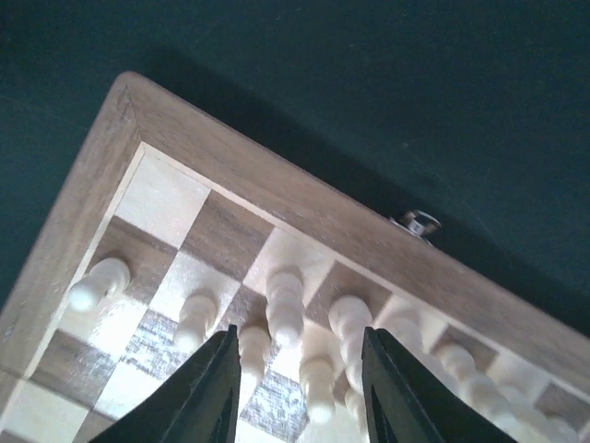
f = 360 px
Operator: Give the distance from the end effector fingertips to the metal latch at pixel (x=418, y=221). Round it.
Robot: 10 centimetres.
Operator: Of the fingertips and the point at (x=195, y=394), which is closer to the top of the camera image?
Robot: The fingertips.
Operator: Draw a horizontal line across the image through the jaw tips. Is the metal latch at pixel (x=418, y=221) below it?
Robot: No.
